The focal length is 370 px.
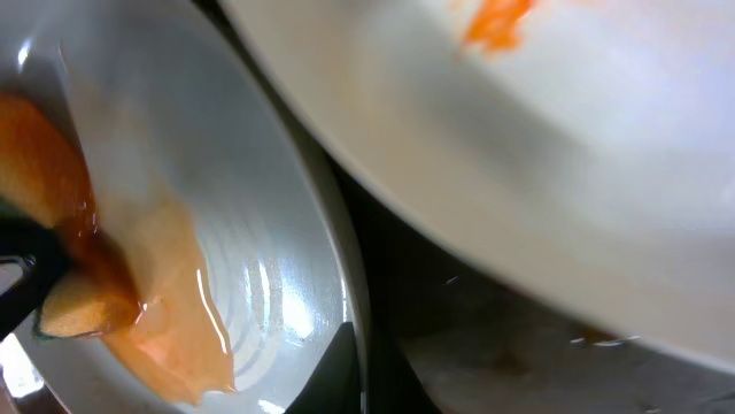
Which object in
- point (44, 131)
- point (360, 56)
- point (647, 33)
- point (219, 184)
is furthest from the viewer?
point (44, 131)

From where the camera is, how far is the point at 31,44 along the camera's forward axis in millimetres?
122

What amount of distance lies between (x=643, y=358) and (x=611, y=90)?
54 millimetres

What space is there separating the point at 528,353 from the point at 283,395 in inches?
3.19

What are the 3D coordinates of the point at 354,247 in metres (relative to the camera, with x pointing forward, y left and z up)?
(0.099, 0.003, -0.011)

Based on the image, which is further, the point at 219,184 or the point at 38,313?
the point at 38,313

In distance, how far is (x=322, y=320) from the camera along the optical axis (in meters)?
0.108

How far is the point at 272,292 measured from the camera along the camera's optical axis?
114 mm

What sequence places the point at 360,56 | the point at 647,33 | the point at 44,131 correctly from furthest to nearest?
the point at 44,131 > the point at 360,56 > the point at 647,33

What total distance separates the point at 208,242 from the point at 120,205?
4.0cm

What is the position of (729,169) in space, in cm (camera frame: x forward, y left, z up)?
(6.1, -6.1, 0.6)

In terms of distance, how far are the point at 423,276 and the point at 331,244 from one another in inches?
1.00

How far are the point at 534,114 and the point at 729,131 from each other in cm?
2.9

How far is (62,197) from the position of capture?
0.441 feet

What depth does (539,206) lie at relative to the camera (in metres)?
0.076

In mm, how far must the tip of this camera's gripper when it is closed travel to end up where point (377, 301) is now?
12

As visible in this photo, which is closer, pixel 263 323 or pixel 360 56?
pixel 360 56

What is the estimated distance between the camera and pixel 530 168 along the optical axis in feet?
0.246

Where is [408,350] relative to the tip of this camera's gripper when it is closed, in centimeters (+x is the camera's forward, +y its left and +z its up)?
(0.6, -1.2, -0.4)

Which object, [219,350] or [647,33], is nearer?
[647,33]

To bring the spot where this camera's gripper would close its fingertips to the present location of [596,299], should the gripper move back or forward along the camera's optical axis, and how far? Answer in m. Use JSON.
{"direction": "back", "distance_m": 0.019}

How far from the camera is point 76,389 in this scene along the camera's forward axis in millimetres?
169

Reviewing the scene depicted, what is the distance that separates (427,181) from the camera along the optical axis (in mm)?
85

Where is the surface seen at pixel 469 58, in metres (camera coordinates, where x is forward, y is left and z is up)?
(0.075, -0.021, 0.030)

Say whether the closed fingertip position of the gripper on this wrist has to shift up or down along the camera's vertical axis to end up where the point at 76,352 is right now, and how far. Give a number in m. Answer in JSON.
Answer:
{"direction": "down", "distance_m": 0.032}

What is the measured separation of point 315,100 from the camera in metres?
0.091

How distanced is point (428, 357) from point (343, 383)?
0.135 feet
